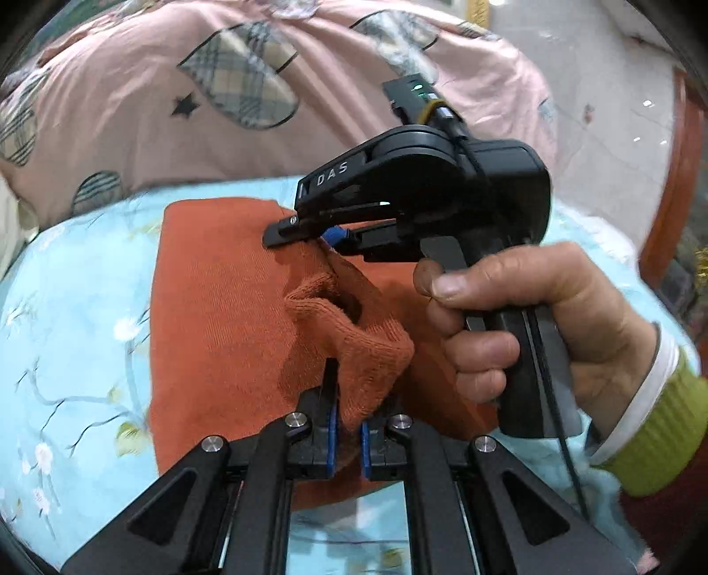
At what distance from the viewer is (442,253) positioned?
0.383ft

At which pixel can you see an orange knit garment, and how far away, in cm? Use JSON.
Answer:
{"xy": [221, 319], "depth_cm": 14.4}

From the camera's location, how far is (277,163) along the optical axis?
1.303 ft

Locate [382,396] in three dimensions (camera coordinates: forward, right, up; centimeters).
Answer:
(8.6, 1.1, -3.2)

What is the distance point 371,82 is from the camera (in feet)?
1.21

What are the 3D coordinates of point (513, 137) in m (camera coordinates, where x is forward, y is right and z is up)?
(0.512, 0.415, 0.409)

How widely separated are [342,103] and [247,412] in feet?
1.49

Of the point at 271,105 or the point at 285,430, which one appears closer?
the point at 285,430

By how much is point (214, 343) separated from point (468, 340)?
0.409 feet

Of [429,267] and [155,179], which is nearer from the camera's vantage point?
[429,267]

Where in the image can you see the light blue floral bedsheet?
(80, 319)

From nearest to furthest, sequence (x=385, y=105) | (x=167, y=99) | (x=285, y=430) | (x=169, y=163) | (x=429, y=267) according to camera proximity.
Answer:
(x=285, y=430) < (x=429, y=267) < (x=167, y=99) < (x=169, y=163) < (x=385, y=105)

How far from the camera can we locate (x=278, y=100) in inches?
12.84

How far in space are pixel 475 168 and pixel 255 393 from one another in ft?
0.45

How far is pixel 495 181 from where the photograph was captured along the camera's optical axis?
0.08 metres

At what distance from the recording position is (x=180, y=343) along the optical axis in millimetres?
132

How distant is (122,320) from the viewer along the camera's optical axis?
19.2 cm

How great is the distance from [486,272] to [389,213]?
52 millimetres

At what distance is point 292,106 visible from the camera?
34.1 centimetres
